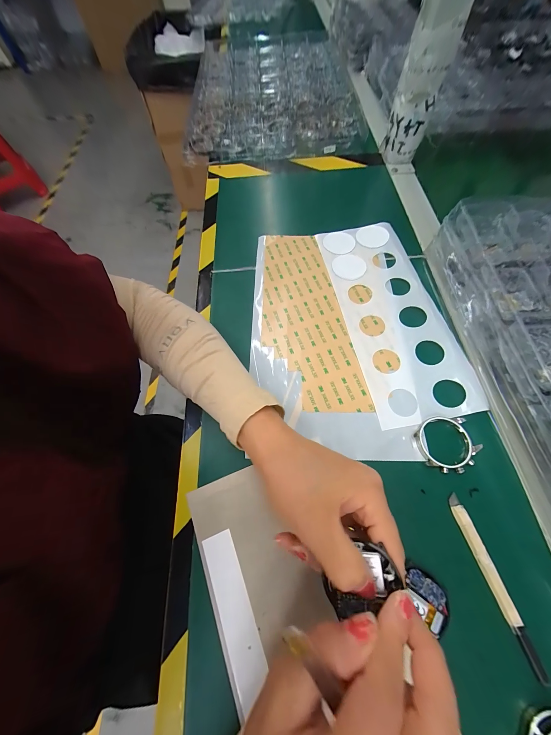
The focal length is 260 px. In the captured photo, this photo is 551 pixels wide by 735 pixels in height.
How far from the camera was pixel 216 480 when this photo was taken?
0.234 meters

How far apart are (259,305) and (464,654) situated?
1.120 ft

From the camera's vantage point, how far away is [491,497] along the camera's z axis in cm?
22.0

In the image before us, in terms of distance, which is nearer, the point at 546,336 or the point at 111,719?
the point at 546,336

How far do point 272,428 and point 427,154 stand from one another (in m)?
0.613

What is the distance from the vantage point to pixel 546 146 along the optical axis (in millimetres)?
490

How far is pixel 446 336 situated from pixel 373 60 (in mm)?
722

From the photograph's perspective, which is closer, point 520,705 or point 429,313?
point 520,705

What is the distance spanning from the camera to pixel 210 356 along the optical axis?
223mm

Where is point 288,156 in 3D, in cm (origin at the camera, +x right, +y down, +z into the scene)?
(2.4, -37.1, 45.6)

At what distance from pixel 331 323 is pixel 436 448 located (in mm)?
163

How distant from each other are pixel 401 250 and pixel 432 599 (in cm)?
36.4

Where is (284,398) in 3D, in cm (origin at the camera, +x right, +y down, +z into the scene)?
(0.9, 3.2, 26.5)

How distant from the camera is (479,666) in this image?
6.94 inches

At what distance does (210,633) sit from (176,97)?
62.61 inches

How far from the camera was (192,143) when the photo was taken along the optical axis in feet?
1.531

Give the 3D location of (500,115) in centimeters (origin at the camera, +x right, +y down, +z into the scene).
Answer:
(38.5, -43.2, 44.3)

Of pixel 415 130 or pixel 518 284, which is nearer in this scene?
pixel 518 284

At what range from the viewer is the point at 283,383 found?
0.895 feet

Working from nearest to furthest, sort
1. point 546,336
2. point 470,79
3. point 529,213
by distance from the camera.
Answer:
1. point 546,336
2. point 529,213
3. point 470,79

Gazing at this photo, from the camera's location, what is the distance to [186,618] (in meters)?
0.195

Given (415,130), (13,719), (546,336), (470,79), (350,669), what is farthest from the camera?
(470,79)

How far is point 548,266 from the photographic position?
0.282 metres
